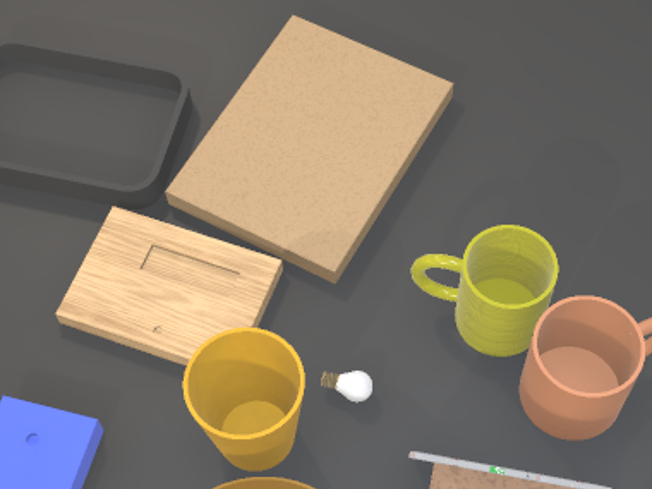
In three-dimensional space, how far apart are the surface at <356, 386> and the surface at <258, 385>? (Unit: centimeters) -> 7.1cm
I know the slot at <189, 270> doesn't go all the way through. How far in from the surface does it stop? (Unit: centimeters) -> 0.4cm
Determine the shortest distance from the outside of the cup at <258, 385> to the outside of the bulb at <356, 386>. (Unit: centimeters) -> 2.9cm
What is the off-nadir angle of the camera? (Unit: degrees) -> 30°
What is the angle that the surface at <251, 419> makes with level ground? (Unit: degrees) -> 0°
